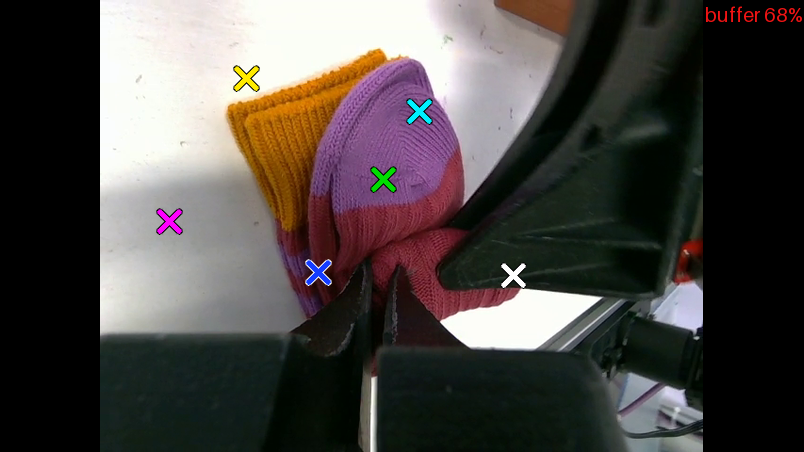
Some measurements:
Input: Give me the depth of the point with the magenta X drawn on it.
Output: about 11.2 centimeters
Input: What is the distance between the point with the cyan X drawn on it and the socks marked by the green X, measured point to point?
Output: about 3.2 centimeters
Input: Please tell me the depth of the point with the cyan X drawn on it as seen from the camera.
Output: about 14.4 centimeters
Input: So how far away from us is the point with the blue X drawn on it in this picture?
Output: about 13.3 centimeters
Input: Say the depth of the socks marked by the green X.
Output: about 13.5 centimeters
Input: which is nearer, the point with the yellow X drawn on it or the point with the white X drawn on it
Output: the point with the yellow X drawn on it
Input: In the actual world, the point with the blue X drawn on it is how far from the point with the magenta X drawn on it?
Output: about 5.0 centimeters
